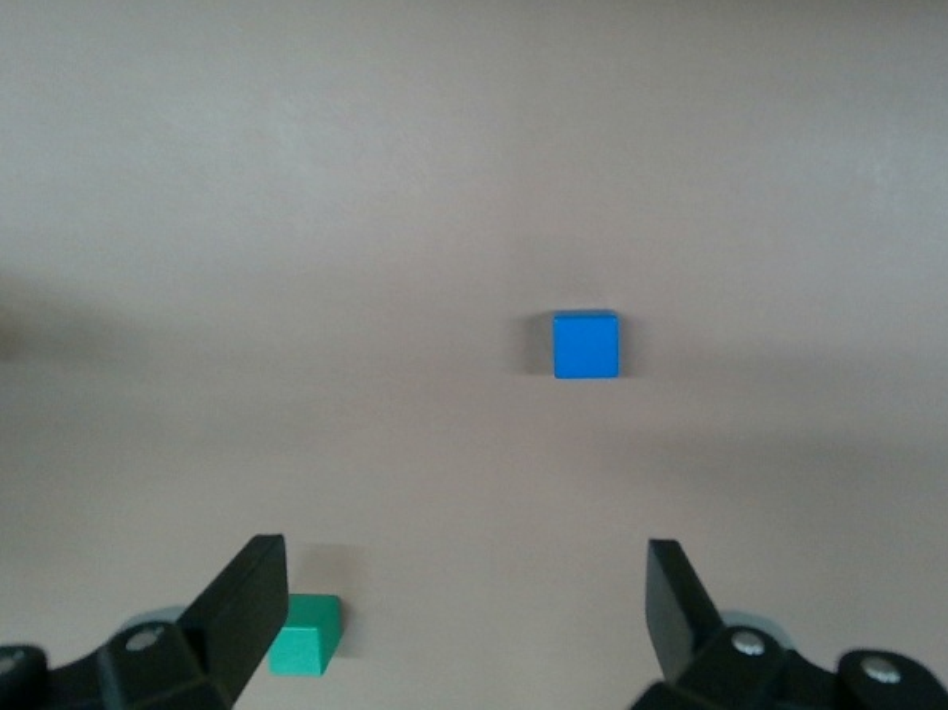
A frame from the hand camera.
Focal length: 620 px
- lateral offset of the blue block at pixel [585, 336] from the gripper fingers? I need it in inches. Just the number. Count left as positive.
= -2.7
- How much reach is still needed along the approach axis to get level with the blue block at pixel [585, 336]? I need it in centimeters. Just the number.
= 31.8
